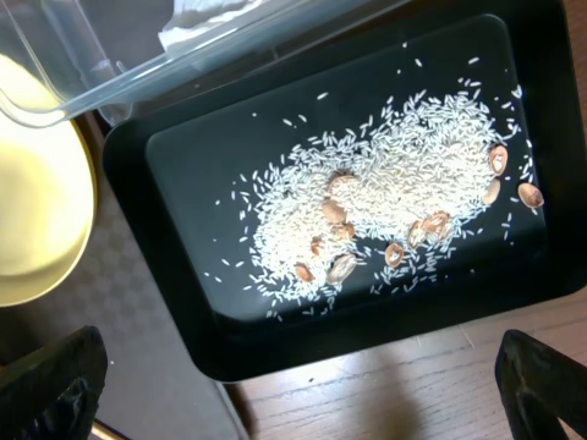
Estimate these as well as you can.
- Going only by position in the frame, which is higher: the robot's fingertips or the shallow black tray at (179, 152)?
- In the frame, the shallow black tray at (179, 152) appears higher than the robot's fingertips.
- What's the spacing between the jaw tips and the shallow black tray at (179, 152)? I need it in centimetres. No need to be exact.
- The gap is 21 cm.
